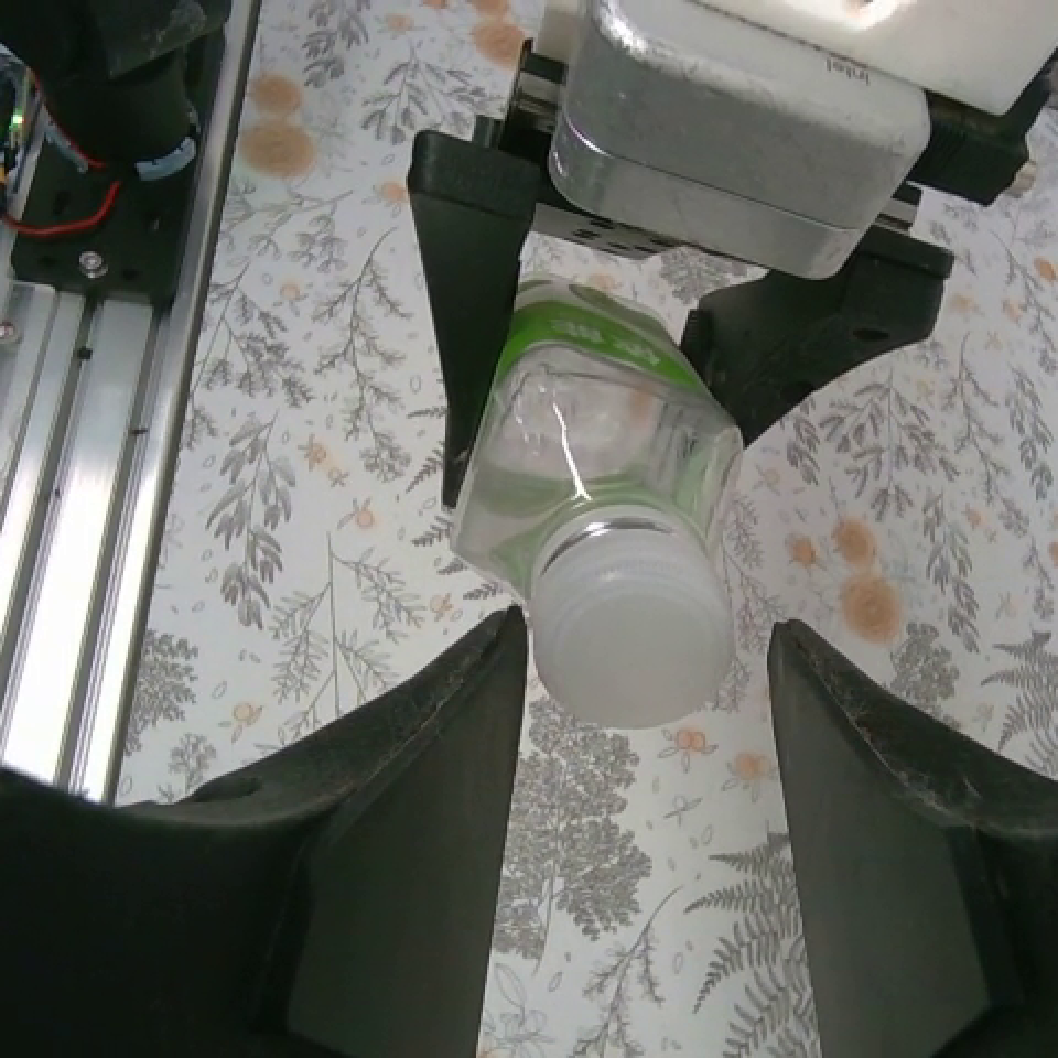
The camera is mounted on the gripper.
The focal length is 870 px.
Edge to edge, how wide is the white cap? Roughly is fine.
Around 3cm.
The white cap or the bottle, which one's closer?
The white cap.
